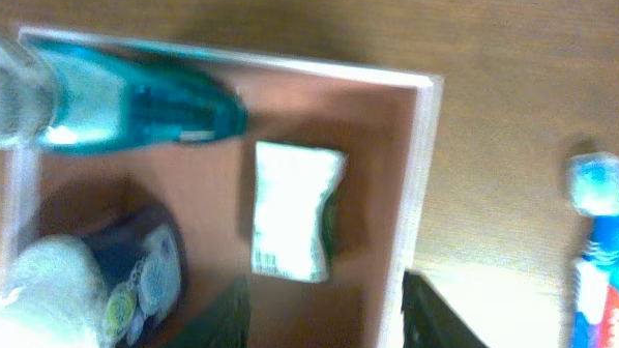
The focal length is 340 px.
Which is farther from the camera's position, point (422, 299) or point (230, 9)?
point (230, 9)

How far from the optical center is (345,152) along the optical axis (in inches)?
9.48

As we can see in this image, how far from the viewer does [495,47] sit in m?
0.228

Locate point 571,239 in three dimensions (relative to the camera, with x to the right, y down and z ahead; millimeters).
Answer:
(186, 47, 234)

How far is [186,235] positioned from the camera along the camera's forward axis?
0.848 ft

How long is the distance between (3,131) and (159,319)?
0.536ft

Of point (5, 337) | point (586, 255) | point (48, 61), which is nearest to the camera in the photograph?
point (48, 61)

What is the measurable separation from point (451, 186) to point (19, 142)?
0.775ft

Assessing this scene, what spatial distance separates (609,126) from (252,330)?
29.6 cm

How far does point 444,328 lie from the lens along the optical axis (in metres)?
0.064

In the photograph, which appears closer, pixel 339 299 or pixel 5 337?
pixel 5 337

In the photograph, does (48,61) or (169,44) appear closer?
(48,61)

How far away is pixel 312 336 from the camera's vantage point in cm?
25.6

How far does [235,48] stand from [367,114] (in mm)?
107

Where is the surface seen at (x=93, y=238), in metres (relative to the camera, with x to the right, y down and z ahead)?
(-0.122, 0.037, 0.191)

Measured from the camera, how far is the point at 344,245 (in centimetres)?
24.7

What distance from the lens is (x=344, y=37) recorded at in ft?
0.773

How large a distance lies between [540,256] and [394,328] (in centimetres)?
11.7

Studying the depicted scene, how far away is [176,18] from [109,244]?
0.537 feet

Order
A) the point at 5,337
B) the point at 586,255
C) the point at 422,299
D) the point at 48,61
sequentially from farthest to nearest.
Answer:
1. the point at 586,255
2. the point at 5,337
3. the point at 48,61
4. the point at 422,299

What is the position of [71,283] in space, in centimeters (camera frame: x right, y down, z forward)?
(-11.2, 5.2, 15.9)

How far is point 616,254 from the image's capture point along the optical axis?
0.720ft

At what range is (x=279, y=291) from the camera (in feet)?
0.837
